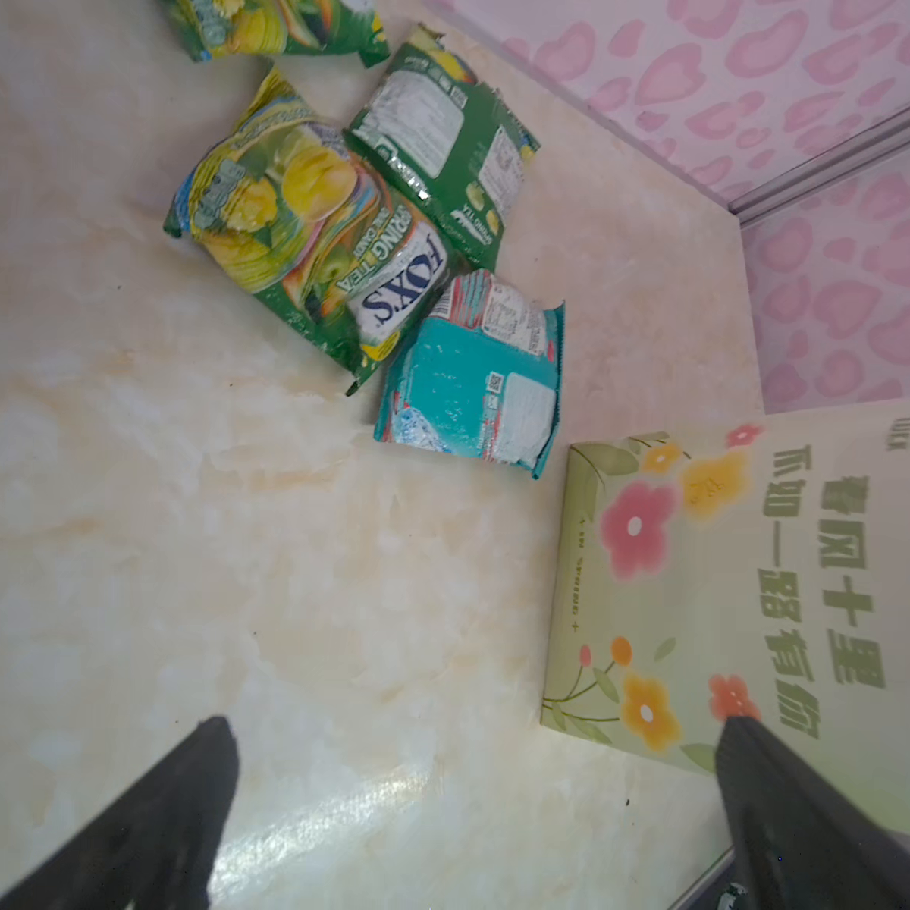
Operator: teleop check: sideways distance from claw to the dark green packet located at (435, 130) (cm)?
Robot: Probably 2.1 centimeters to the left.
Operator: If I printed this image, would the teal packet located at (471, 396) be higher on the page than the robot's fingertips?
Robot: Yes.
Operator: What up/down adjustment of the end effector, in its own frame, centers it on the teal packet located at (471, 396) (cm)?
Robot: The TCP, moving up or down in gripper coordinates to center on the teal packet located at (471, 396), needs to go 3.1 centimeters down.
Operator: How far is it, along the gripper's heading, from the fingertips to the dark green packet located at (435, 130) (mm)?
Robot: Still 341 millimeters.
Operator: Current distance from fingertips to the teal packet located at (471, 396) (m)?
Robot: The teal packet located at (471, 396) is 0.259 meters away.
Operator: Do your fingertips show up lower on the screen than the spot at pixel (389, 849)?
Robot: No.
